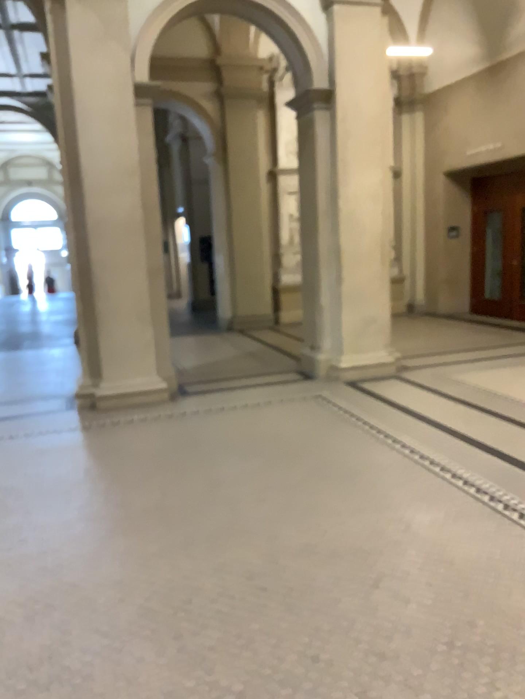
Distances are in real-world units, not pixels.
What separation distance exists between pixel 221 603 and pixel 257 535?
0.63 m

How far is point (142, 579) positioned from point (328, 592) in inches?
34.8

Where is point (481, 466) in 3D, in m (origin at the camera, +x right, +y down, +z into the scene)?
(1.47, 0.84, 3.97)

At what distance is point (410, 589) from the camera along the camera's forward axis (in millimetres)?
2652

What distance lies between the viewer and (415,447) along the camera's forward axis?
439 cm

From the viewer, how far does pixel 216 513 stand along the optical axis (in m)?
3.50

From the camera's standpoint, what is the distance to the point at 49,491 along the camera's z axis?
3.91 m

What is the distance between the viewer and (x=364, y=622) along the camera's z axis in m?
2.44

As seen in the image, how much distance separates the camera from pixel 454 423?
4.86 meters

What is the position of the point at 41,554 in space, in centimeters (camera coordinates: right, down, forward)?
(-115, 111, 310)

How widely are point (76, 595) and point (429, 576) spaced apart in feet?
5.34

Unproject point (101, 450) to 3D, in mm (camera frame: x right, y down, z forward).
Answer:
(-1253, 852, 4641)

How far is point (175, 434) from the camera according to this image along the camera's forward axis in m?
4.95

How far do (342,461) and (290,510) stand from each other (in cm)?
84

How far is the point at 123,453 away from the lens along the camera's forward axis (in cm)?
456

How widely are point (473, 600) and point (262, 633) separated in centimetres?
92

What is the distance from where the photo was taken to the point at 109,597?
2688mm
